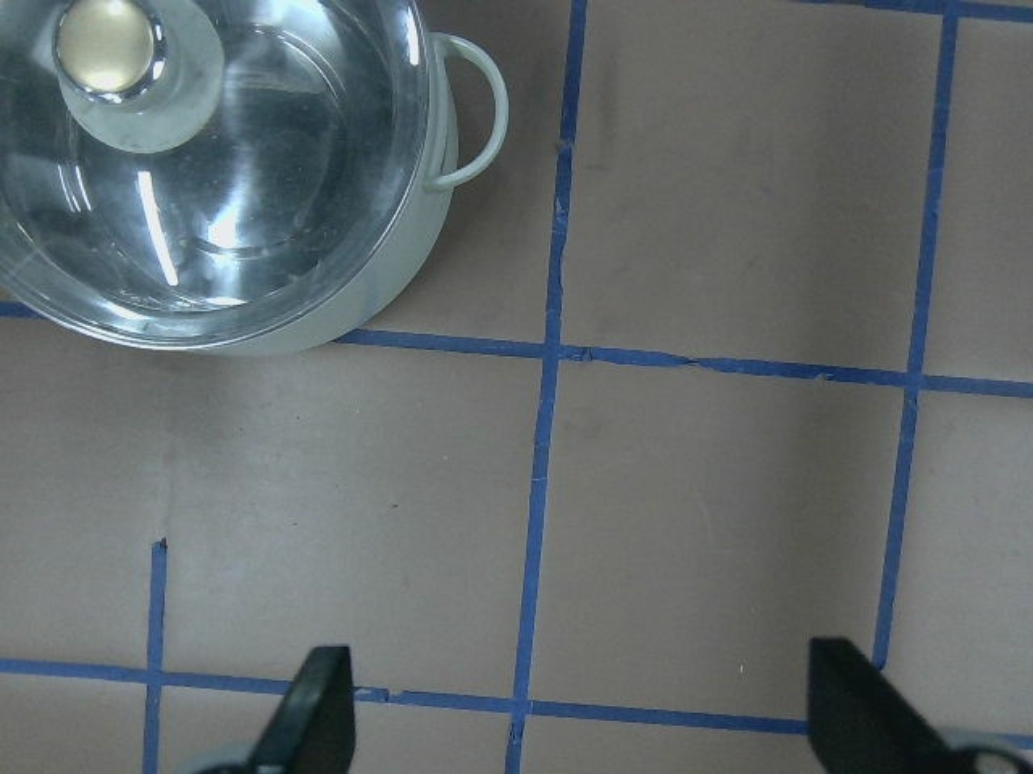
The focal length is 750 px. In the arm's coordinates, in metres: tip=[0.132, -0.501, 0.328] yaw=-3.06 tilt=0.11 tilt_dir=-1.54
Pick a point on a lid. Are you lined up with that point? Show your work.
Lid: at (210, 157)
Going straight down, the gripper lands at: (541, 482)
Gap right in the picture ≈ -0.153 m
Gap up in the picture ≈ 0.172 m
Picture right, in the arm's axes = (cos(yaw), sin(yaw)) = (cos(-3.06), sin(-3.06)) = (-0.997, -0.082)
Picture up, in the arm's axes = (-sin(yaw), cos(yaw)) = (0.082, -0.997)
Move = gap right · picture right + gap up · picture up = -0.153 · (-0.997, -0.082) + 0.172 · (0.082, -0.997) = (0.167, -0.159) m
New position = tip + move = (0.132, -0.501) + (0.167, -0.159) = (0.299, -0.660) m
Length of the move = √(0.167² + (-0.159)²) = 0.231 m
Lined up (within 0.02 m)? 0.231 ≥ 0.02, so no
